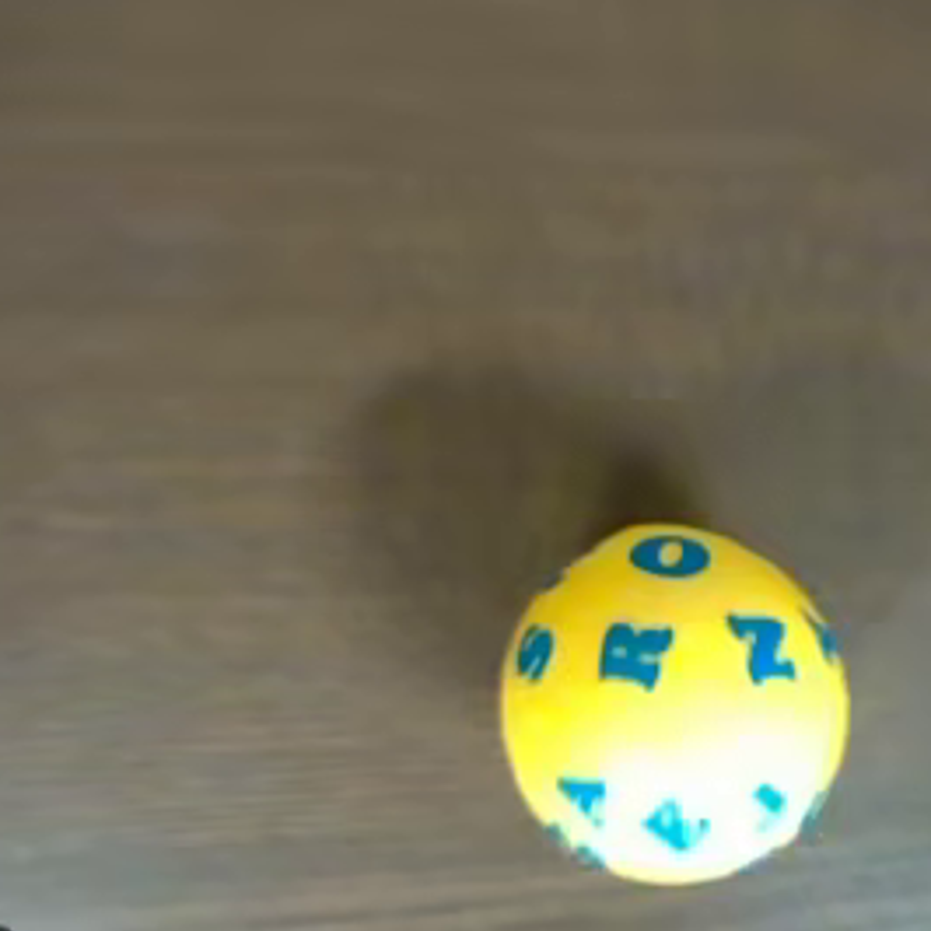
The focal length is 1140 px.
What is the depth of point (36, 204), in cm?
23.3
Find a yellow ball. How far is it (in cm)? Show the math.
Pixel: (677, 698)
Edge pixels: (551, 586), (796, 831)
Apparent size = sqrt((796 - 551)**2 + (831 - 586)**2) = 346 px
Physical size ~ 6.2 cm
Depth = focal length * physical size / apparent size = 1140 * 6.2 / 346 = 20.4 cm
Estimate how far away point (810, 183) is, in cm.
24.1
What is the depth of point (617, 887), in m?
0.26
